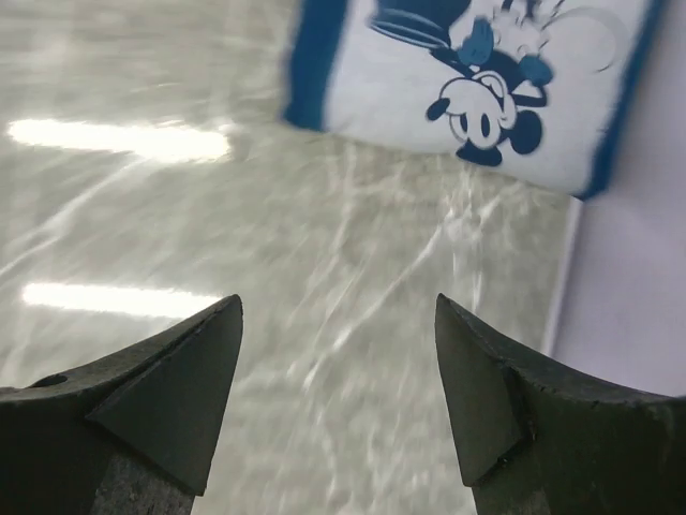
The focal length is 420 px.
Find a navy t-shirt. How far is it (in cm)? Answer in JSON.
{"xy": [312, 64], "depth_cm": 27.0}
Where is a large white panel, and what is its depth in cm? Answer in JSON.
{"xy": [635, 279], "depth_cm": 26.1}
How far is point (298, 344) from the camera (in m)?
0.33
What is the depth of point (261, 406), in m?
0.34
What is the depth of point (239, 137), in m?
0.29
